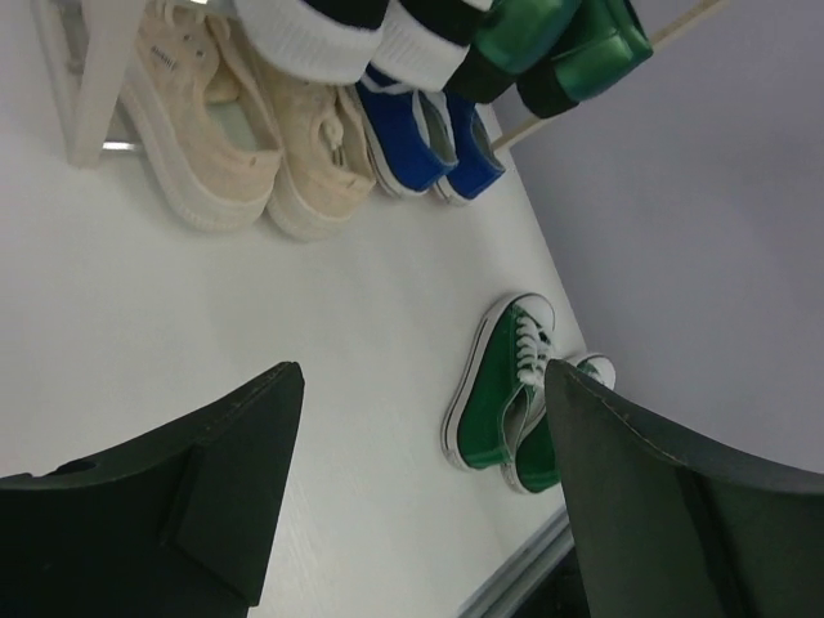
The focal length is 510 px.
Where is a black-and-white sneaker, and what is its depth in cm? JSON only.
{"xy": [325, 41], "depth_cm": 25.5}
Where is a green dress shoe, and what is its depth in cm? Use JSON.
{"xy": [605, 44], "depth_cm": 39.9}
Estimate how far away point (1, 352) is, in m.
0.324
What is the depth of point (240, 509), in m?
0.100
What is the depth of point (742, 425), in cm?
69.9
